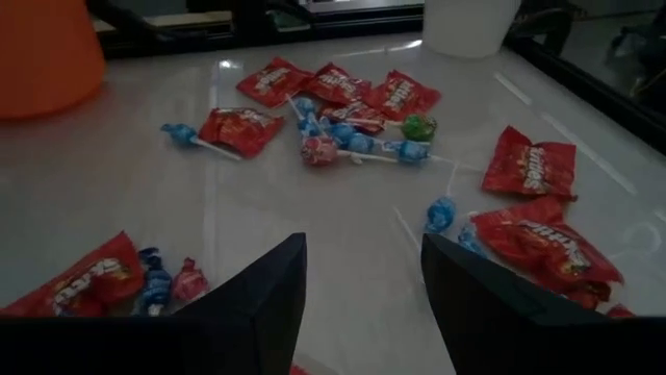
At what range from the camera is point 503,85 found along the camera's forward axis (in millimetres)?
418

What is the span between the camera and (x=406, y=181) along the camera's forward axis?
29.7 cm

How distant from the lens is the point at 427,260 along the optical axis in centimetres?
10.1

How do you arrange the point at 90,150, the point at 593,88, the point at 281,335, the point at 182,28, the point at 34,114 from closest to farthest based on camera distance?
the point at 281,335
the point at 90,150
the point at 34,114
the point at 593,88
the point at 182,28

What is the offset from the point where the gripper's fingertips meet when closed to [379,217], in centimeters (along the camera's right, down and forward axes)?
(2.4, 0.3, 15.9)

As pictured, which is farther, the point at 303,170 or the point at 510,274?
the point at 303,170

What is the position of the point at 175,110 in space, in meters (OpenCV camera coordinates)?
(-0.179, -0.087, 0.376)

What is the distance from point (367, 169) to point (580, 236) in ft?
0.56

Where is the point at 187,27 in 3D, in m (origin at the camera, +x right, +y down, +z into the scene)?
(-0.227, -0.248, 0.515)

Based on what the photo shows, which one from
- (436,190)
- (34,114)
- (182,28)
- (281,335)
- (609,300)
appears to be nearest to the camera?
(281,335)

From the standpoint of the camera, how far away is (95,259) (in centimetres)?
21.6

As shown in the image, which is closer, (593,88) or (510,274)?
(510,274)

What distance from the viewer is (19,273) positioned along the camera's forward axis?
23.1cm

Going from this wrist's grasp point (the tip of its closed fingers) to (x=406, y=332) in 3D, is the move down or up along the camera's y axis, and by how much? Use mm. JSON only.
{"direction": "down", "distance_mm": 68}

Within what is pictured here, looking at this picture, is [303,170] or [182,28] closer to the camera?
[303,170]

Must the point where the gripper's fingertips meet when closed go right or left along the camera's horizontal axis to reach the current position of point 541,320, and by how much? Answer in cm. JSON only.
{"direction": "right", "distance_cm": 2.4}

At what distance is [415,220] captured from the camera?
26.6 cm

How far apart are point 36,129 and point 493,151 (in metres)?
0.47

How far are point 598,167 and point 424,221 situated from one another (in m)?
0.19

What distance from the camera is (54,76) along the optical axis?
0.34 m

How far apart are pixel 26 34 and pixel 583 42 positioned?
3323mm

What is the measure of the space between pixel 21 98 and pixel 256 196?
272 millimetres

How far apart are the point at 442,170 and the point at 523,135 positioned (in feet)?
0.28

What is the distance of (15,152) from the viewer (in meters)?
0.32

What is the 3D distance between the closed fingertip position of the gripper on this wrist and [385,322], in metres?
0.12

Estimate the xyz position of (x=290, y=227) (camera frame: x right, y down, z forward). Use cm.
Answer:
(-3.5, 2.9, 26.0)

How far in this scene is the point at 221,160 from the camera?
31.5cm
